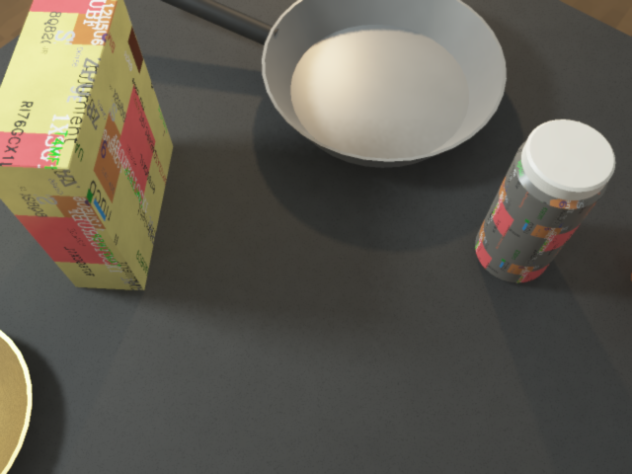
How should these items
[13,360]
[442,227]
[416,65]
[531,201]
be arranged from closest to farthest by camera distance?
1. [531,201]
2. [13,360]
3. [442,227]
4. [416,65]

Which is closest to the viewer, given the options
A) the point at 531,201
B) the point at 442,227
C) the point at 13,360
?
the point at 531,201

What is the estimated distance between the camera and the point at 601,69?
0.669m

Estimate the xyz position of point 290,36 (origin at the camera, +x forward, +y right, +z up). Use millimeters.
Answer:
(654, -26, 211)

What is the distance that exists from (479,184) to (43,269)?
41.1 centimetres

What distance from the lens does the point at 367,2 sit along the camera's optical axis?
26.82 inches

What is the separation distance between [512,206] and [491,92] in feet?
0.620

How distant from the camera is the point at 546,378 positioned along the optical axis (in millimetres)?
512

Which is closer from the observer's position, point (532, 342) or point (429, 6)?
point (532, 342)

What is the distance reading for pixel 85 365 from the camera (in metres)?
0.517

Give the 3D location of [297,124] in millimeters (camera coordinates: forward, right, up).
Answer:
(601, -18, 108)

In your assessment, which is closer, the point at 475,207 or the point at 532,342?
the point at 532,342

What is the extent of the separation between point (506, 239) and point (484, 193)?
108 millimetres

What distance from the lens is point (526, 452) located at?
0.485 m

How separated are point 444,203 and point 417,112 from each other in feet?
0.355

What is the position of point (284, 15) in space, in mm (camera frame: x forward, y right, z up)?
(644, -32, 229)

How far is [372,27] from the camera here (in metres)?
0.692

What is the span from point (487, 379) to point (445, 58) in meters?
0.347

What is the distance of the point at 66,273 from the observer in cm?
52.3

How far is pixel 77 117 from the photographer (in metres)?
0.399

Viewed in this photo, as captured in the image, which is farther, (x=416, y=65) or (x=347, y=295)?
(x=416, y=65)

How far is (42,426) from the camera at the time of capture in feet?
1.622

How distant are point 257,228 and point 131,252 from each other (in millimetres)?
120
